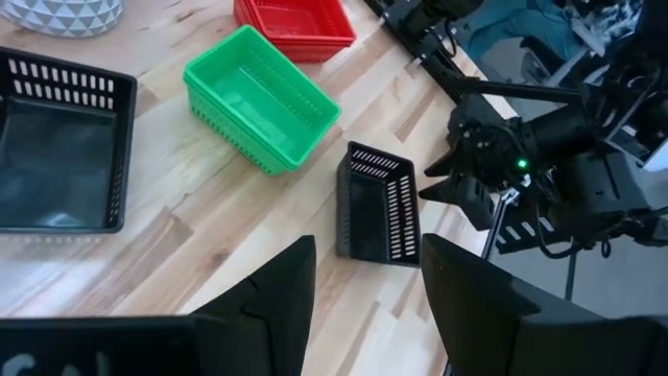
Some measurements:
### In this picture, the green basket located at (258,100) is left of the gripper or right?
left

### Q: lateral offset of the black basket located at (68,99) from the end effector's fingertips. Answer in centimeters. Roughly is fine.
27 to the left

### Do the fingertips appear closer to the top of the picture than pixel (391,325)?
yes

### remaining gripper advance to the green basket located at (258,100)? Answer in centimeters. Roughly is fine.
36

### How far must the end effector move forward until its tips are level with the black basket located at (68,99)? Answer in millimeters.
238

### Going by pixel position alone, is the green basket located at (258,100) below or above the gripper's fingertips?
above

